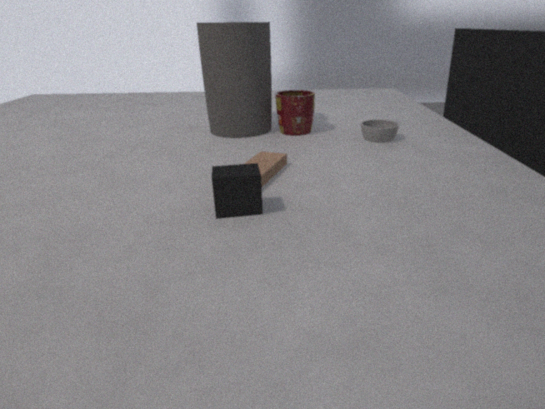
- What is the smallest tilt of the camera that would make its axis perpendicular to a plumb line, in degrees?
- 26°.
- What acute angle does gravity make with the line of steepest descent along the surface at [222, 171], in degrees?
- 90°.
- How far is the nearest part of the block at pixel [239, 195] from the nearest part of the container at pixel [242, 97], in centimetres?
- 28 centimeters.
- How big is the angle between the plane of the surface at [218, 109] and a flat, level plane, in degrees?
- 87°.
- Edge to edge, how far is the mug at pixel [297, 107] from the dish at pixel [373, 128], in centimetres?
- 10 centimeters.
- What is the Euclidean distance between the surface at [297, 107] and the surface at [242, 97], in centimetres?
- 10 centimeters.
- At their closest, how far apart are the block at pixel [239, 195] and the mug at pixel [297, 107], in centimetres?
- 29 centimeters.
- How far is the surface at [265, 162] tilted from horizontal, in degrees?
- 0°.
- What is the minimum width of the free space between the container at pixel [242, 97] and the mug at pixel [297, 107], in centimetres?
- 1 centimeter.
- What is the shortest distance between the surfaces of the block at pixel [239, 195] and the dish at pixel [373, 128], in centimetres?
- 30 centimeters.
